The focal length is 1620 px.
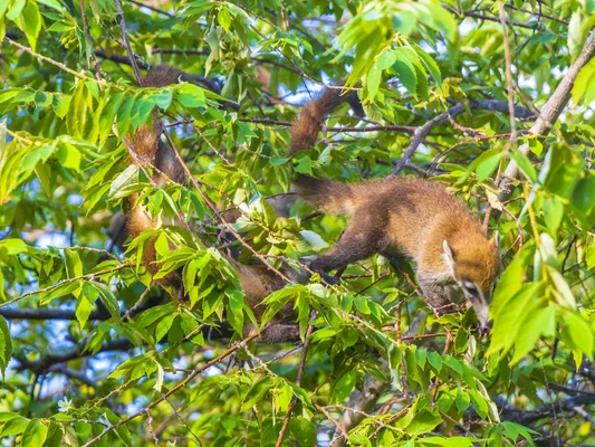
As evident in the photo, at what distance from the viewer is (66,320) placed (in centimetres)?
1379

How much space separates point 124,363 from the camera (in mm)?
6994

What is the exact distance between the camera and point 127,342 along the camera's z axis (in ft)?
43.7

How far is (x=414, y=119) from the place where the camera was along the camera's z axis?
11857mm

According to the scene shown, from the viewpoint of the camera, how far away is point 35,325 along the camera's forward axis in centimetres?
1582

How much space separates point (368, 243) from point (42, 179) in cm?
590

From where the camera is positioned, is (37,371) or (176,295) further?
(37,371)

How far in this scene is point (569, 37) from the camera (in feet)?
16.3

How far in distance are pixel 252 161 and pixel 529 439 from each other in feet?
10.8

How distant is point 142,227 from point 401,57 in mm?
5823

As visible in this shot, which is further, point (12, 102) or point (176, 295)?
point (176, 295)

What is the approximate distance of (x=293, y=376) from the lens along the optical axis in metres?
12.7

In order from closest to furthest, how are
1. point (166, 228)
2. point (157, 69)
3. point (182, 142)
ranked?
point (166, 228) < point (157, 69) < point (182, 142)

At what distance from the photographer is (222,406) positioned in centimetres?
1286

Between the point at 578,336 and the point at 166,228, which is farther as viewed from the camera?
the point at 166,228

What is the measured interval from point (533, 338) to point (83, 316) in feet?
11.3

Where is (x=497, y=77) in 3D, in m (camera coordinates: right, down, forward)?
(1.53, -1.11, 12.35)

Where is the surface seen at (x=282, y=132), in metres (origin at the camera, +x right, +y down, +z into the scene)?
(-0.10, -0.60, 10.60)

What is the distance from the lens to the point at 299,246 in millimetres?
8391

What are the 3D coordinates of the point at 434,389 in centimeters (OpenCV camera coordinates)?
(60, 73, 708)

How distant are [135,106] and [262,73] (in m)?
11.8

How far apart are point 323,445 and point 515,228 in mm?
2234

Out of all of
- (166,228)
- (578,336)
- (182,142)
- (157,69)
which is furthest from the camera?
(182,142)
